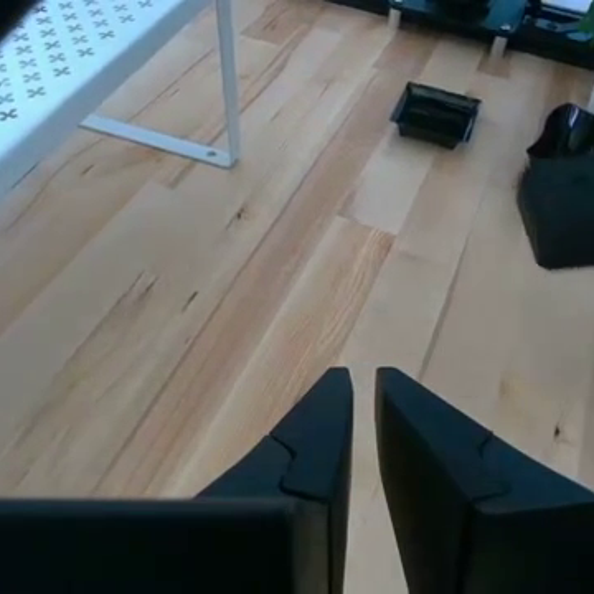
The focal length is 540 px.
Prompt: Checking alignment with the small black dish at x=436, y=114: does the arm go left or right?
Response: Right, that's it.

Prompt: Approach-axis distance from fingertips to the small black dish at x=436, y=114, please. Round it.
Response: Something like 35 cm.

